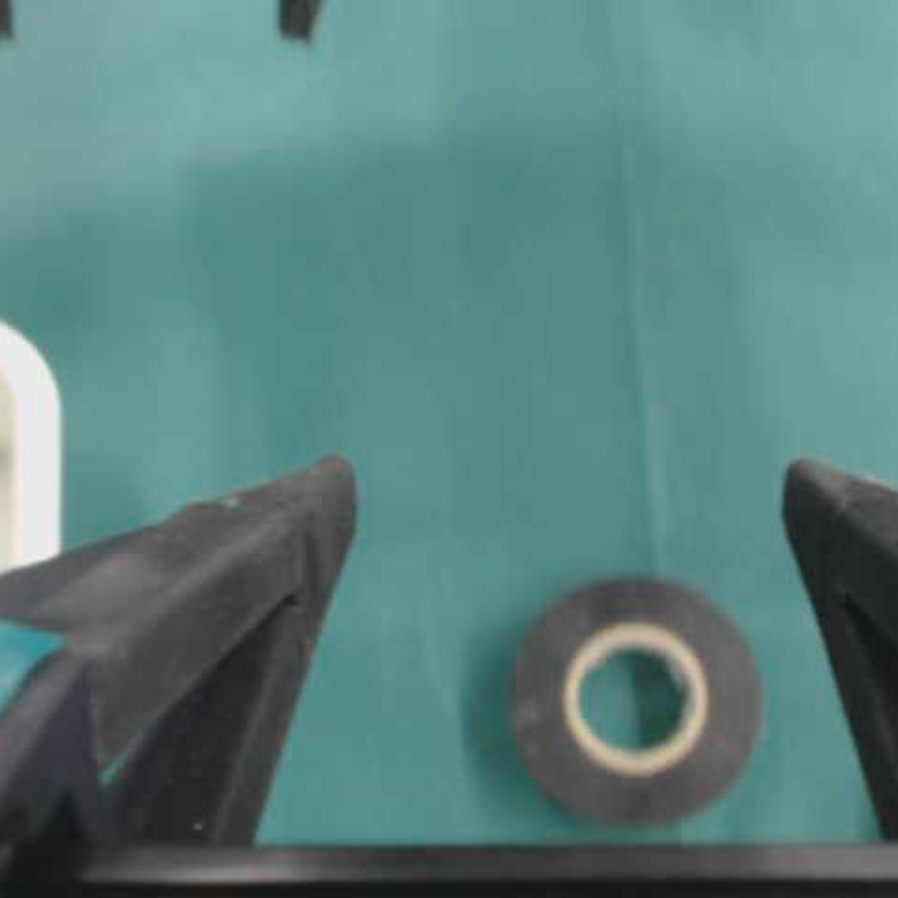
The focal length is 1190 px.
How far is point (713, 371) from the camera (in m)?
0.361
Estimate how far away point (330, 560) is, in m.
0.154
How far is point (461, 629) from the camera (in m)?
0.334
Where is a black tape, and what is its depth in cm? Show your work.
Position in the image: (607, 796)
Endpoints: (513, 701), (762, 701)
Apparent span = 762 - 513 = 249 px
True span ≈ 6.5 cm
Depth = focal length × true span / apparent span = 1190 × 6.5 / 249 = 31.1 cm
